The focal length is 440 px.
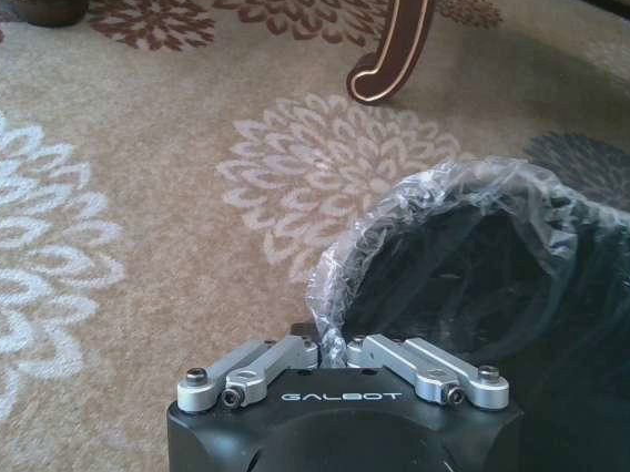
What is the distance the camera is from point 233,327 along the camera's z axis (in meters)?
0.445

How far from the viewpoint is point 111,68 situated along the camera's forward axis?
0.644m

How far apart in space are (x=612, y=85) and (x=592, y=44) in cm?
23.8

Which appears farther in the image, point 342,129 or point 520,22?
point 520,22

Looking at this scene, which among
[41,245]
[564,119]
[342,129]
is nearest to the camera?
[41,245]

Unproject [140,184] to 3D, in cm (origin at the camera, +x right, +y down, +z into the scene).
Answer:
(-21.2, -6.3, 52.5)

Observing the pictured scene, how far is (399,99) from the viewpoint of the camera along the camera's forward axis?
80.3 centimetres

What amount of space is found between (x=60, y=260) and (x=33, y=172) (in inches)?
5.18

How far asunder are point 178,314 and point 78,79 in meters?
0.401

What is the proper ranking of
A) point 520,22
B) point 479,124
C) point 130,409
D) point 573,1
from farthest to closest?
point 573,1, point 520,22, point 479,124, point 130,409

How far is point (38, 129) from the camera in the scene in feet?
1.753

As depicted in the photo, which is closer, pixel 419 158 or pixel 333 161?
pixel 333 161

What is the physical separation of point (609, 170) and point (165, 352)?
0.865 meters

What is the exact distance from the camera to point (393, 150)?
0.702m

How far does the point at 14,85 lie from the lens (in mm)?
568

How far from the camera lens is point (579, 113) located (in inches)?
37.94

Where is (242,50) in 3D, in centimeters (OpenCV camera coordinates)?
(-12.9, -33.0, 76.5)

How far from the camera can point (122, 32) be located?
0.706 meters

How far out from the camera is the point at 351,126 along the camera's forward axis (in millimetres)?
711

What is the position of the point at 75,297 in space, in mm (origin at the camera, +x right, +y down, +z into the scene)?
(-233, 60, 420)

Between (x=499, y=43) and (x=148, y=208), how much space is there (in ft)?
3.245

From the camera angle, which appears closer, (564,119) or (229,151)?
(229,151)

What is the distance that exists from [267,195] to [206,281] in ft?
0.505
